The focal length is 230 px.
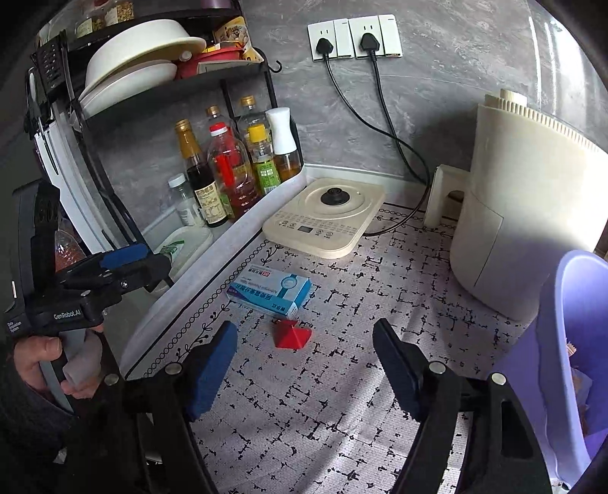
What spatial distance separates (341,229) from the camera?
0.370 m

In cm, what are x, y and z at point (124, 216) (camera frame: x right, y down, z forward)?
(-23.6, -5.7, 23.6)

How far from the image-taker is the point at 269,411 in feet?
0.701

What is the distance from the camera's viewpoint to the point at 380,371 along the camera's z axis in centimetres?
22.6

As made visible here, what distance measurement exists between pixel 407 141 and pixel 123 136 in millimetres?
580

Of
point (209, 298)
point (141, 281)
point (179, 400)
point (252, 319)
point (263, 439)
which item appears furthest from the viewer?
point (209, 298)

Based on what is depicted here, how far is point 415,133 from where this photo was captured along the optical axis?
0.351m

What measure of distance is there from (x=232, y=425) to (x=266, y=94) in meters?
0.614

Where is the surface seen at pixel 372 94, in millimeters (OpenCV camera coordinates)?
(128, -310, 340)

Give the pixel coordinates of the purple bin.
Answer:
(570, 365)

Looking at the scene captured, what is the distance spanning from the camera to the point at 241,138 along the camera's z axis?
49.2cm

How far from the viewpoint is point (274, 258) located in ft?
1.277

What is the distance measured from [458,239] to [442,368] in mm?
259

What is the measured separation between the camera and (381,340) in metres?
0.102

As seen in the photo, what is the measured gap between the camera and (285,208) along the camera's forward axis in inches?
17.64

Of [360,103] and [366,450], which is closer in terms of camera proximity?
[366,450]

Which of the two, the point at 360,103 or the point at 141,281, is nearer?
the point at 141,281

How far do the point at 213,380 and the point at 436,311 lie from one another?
0.918ft
